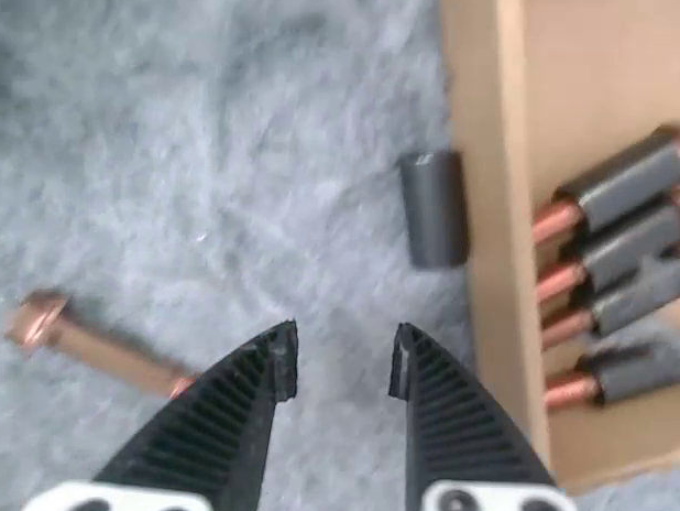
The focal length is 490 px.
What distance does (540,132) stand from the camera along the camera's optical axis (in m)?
0.168

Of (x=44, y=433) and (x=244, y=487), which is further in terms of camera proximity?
(x=44, y=433)

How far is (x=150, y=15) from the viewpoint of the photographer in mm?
141

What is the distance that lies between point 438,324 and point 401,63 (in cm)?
8.8

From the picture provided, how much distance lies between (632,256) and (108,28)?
0.177m

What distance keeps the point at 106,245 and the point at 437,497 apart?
0.118 meters

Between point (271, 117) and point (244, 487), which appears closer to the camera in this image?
point (244, 487)

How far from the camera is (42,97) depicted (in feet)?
0.453

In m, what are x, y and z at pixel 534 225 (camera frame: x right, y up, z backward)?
(0.066, 0.010, -0.168)

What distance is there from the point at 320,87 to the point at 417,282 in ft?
0.232

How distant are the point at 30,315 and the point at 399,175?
11.8cm

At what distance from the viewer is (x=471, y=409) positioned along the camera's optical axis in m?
0.097

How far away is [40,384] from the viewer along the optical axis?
0.508 feet

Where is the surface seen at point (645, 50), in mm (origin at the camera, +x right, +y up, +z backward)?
(104, 70, -168)

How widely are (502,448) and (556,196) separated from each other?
0.110 m

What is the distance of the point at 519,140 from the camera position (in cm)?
12.7

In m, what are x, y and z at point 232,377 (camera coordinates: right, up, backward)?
(-0.023, -0.026, -0.105)

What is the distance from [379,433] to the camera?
178mm

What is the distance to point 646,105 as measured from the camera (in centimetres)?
17.2

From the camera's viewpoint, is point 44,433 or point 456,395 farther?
point 44,433

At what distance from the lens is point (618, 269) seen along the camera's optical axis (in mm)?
167
